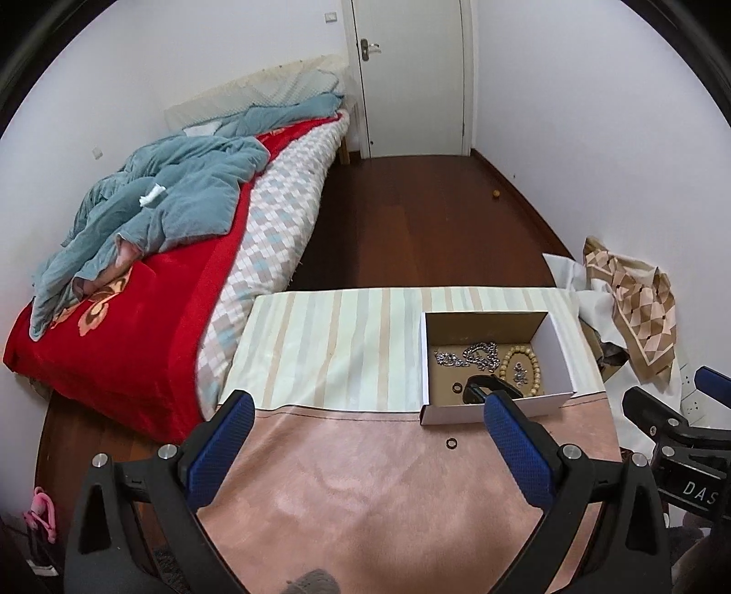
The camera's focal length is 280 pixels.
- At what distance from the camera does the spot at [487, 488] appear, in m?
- 0.251 m
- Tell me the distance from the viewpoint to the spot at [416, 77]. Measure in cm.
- 155.3 cm
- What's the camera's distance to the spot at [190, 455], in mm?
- 63 mm
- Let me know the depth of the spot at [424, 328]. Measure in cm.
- 32.0 cm
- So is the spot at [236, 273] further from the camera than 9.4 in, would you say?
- yes
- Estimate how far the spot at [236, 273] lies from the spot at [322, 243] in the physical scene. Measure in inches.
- 34.7 in
